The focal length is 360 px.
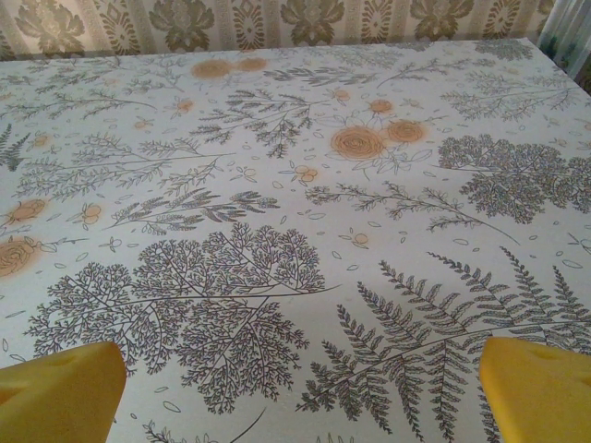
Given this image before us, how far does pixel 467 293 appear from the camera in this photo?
0.192 metres

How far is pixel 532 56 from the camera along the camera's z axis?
364 mm

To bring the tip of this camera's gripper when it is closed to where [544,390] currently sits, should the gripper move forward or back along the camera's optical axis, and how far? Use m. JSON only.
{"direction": "back", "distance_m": 0.022}

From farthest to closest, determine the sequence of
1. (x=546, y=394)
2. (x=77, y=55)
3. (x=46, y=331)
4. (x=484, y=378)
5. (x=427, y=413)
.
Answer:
(x=77, y=55) → (x=46, y=331) → (x=427, y=413) → (x=484, y=378) → (x=546, y=394)

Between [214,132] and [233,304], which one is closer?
[233,304]

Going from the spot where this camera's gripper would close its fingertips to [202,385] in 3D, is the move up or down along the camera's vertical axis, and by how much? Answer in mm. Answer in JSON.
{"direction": "down", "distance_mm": 40}

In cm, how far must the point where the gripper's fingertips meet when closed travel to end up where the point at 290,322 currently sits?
9.2

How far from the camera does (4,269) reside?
0.208m

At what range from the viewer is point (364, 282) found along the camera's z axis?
0.197m

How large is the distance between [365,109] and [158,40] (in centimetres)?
25.6

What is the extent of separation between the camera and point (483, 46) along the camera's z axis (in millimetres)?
380

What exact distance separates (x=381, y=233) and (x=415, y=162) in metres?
0.074

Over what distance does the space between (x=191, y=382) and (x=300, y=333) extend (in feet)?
0.182

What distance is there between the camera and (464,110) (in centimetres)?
30.4

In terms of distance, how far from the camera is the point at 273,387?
16.3 cm

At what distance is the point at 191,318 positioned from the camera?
18.6 centimetres

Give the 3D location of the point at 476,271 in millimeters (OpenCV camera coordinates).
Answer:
(99, 28, 200)

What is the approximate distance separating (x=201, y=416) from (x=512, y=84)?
0.364 m

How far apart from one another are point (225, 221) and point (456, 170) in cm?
16.5

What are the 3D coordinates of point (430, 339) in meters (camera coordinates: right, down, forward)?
(0.065, 0.058, 0.176)

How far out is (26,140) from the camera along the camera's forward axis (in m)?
0.289

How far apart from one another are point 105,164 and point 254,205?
123mm

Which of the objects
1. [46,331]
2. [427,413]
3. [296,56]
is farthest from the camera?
[296,56]

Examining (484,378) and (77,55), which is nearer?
(484,378)

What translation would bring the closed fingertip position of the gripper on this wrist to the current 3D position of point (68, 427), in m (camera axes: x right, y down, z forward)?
(-0.048, 0.007, -0.021)

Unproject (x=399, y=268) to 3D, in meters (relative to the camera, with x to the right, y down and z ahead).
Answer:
(0.057, 0.026, 0.203)

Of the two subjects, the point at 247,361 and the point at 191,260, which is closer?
the point at 247,361
